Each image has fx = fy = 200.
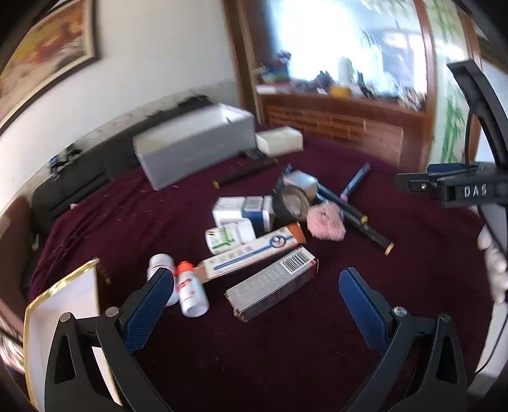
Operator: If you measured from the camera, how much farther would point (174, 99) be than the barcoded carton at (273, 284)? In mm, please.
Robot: 1169mm
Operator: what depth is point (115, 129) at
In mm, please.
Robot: 1154mm
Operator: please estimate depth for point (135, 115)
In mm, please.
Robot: 1212mm
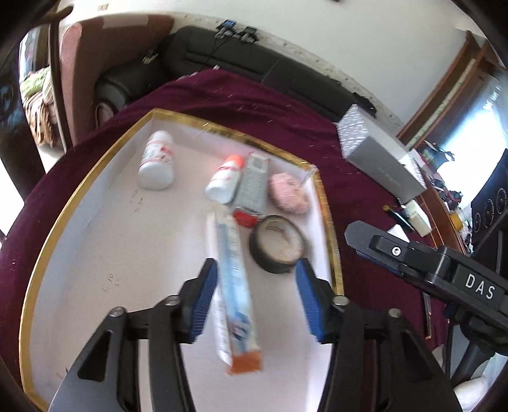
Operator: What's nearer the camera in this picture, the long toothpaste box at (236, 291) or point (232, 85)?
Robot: the long toothpaste box at (236, 291)
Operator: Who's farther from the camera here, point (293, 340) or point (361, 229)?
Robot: point (293, 340)
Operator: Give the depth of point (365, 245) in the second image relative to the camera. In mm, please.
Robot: 112mm
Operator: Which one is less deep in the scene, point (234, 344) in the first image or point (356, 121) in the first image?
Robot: point (234, 344) in the first image
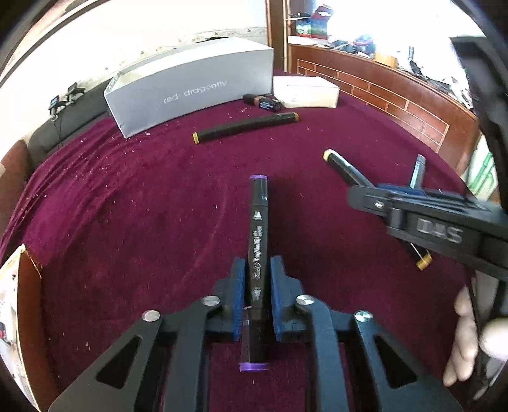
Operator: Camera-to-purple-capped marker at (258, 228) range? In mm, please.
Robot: 128mm
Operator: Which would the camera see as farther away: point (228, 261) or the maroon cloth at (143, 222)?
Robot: the maroon cloth at (143, 222)
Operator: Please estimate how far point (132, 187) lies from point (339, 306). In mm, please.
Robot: 226mm
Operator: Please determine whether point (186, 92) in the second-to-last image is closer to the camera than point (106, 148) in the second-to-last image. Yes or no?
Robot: no
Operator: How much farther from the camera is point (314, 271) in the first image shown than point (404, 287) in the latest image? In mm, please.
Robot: 84mm
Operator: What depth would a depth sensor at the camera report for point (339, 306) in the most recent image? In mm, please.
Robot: 108mm
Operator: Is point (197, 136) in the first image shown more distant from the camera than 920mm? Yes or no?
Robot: no
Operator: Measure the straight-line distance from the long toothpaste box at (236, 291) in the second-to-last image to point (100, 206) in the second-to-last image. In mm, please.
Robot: 140mm
